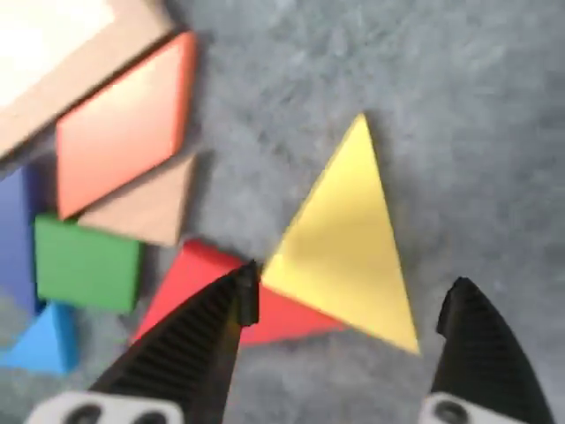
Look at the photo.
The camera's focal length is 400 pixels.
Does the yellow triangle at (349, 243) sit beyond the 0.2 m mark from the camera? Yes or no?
no
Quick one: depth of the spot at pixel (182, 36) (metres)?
0.109 m
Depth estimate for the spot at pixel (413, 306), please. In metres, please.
0.156 m
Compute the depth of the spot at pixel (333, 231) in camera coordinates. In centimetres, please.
13.5 cm
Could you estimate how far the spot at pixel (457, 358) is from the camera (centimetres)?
8.9 cm
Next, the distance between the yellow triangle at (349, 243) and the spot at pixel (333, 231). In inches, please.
0.3 in
